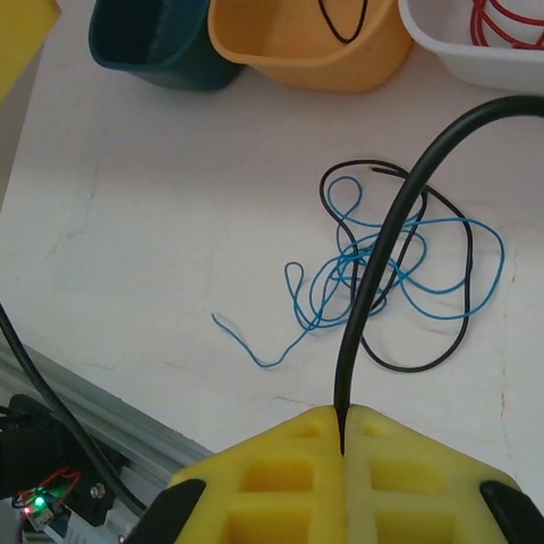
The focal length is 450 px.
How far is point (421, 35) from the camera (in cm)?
25.6
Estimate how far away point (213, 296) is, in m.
0.394
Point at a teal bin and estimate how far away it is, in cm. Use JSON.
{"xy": [155, 40], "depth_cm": 47.4}
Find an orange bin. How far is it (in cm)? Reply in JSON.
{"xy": [285, 39], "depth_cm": 38.9}
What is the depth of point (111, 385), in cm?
44.5
